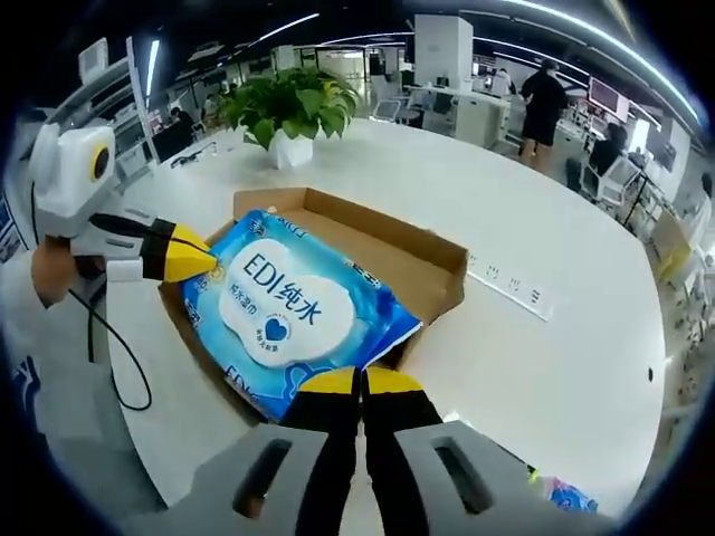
[INFO] camera range gap the potted plant near (285, 106) over the large white table near (537, 335): 7.5 inches
[INFO] point-to-point distance the potted plant near (285, 106)–the open brown cardboard box near (431, 252): 18.0 inches
[INFO] nearer item, the spot at (218, 399) vs the open brown cardboard box near (431, 252): the spot at (218, 399)
[INFO] camera depth of the spot at (514, 269): 12.9 inches
[INFO] camera range to the spot at (482, 309): 11.3 inches
